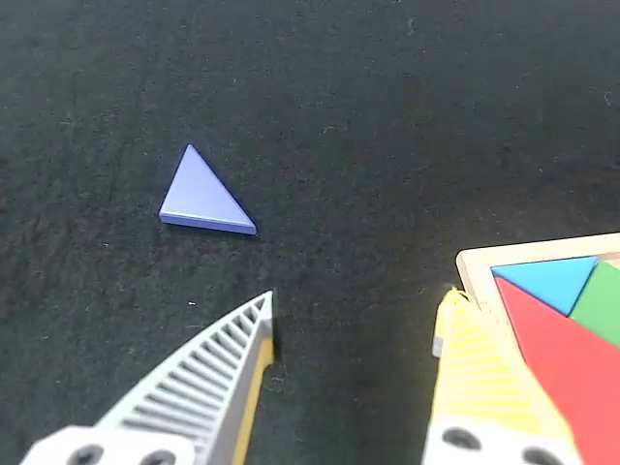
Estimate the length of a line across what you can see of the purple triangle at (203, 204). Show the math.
Physical size ≈ 2.8 cm
Edge pixels: (178, 224), (225, 187)
Size in pixels = √((225 − 178)² + (224 − 187)²) = 60 px
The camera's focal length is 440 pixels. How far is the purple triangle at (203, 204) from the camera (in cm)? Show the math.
Distance from the camera = focal length × physical size / size in pixels = 440 × 2.8 / 60 = 20.5 cm
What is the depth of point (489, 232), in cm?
20.1
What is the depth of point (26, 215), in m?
0.22
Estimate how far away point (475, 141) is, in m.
0.23
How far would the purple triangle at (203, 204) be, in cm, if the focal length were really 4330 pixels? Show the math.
Distance from the camera = focal length × physical size / size in pixels = 4330 × 2.8 / 60 = 202.1 cm
